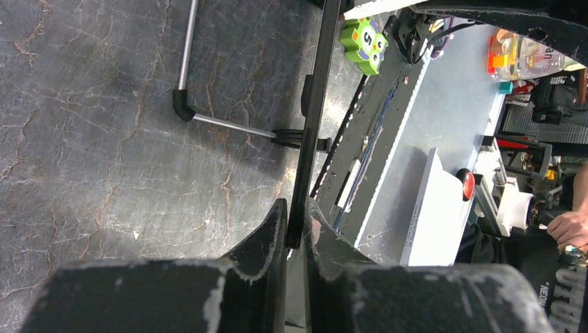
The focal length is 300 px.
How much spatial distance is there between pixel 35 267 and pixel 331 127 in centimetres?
29.5

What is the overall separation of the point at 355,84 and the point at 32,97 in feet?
1.047

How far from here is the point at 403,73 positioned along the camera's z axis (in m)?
0.461

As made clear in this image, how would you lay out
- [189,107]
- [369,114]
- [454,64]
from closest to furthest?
[189,107], [369,114], [454,64]

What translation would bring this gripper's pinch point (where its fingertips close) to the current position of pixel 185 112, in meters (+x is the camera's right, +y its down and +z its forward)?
(-0.087, -0.062, 0.086)

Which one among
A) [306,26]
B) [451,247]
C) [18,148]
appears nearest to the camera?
[18,148]

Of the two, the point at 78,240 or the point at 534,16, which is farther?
the point at 78,240

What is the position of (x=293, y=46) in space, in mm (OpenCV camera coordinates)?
(-5, -125, 307)

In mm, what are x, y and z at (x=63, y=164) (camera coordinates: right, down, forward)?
(-151, -2, 191)

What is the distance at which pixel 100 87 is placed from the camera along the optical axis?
199 mm

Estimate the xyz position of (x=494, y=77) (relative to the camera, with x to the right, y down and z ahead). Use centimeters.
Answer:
(51.3, -23.7, 78.1)

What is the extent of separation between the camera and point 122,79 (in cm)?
20.7

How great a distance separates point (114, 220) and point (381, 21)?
0.393 meters

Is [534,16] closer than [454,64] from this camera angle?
Yes

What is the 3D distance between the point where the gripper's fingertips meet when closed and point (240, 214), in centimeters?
15.5

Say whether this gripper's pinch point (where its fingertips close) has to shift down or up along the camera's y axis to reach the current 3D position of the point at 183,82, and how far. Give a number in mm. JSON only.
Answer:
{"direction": "up", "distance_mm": 85}

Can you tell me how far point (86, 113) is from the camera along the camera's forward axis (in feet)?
0.642

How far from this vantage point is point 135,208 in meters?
0.225

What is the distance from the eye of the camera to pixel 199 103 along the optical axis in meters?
0.247

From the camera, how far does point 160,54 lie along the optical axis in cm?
22.2

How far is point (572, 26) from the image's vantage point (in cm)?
16.8

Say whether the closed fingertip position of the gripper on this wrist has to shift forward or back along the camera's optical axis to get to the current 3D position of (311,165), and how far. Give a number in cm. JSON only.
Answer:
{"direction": "back", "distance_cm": 3.5}

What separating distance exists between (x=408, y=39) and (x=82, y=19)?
405 millimetres

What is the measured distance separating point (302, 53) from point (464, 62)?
47.6cm

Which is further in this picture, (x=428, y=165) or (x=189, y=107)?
(x=428, y=165)

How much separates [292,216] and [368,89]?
32.8cm

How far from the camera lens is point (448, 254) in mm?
647
